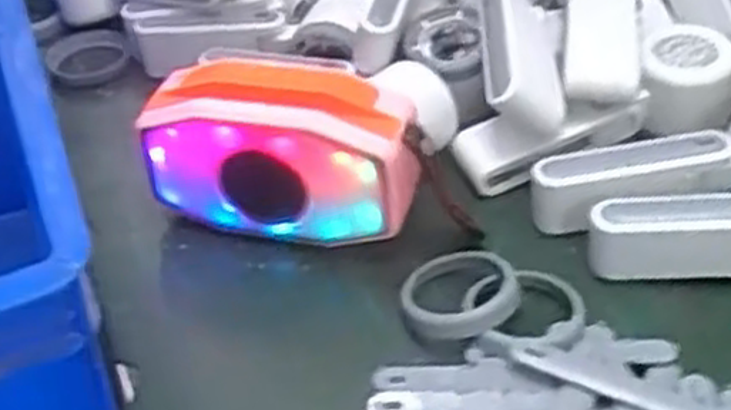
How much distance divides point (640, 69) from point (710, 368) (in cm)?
18.2

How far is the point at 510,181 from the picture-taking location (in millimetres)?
586

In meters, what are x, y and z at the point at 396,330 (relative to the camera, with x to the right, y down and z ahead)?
(0.015, 0.062, 0.518)

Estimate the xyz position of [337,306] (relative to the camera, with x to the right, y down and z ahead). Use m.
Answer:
(-0.015, 0.053, 0.543)

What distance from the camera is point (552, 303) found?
0.538 metres

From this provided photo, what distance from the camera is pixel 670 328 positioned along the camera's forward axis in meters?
0.511

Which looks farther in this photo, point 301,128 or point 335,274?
point 335,274

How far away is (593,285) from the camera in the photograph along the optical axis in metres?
0.541

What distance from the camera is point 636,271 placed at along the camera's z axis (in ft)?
1.752

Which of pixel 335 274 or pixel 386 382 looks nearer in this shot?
pixel 386 382

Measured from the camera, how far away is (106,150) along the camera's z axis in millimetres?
635

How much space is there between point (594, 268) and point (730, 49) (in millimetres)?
164

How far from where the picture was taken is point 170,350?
0.538 meters

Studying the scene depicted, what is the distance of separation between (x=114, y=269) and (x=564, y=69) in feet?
0.910

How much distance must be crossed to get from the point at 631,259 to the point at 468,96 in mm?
138

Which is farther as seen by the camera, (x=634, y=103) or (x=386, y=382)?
(x=634, y=103)

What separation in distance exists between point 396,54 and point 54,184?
22.8cm

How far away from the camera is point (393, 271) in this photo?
548mm

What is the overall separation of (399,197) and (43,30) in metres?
0.334

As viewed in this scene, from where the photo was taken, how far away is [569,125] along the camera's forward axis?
58.0 cm

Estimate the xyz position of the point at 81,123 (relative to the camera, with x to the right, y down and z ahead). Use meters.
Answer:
(-0.187, -0.054, 0.667)
